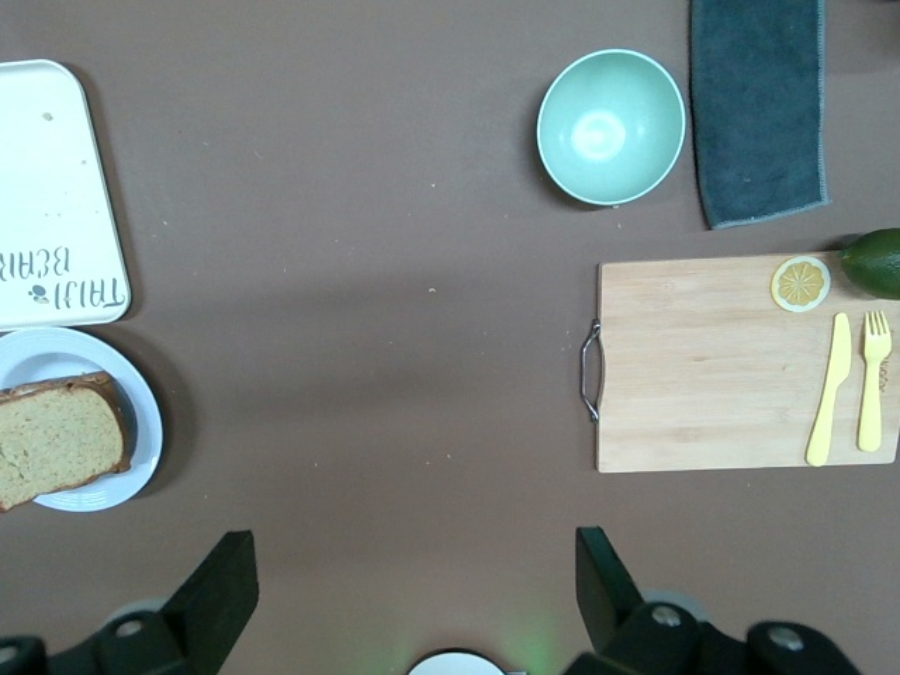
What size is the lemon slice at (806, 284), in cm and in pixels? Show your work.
True size ≈ 6.0 cm
Edge pixels: (771, 284), (830, 284)
Size in pixels = 830 − 771 = 59 px
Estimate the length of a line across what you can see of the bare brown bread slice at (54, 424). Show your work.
True size ≈ 11.7 cm
Edge pixels: (47, 380), (65, 488)
Size in pixels = √((65 − 47)² + (488 − 380)²) = 109 px
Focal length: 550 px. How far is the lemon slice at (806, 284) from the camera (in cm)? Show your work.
Depth = focal length × true size / size in pixels = 550 × 6.0 / 59 = 55.9 cm
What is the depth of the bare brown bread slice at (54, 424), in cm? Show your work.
Depth = focal length × true size / size in pixels = 550 × 11.7 / 109 = 59.0 cm
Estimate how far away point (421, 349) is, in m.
0.600
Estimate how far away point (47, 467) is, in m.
0.568
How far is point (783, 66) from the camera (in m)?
0.517
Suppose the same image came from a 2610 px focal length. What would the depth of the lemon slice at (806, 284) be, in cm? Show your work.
Depth = focal length × true size / size in pixels = 2610 × 6.0 / 59 = 265.4 cm
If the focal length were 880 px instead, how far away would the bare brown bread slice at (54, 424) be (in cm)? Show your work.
Depth = focal length × true size / size in pixels = 880 × 11.7 / 109 = 94.5 cm
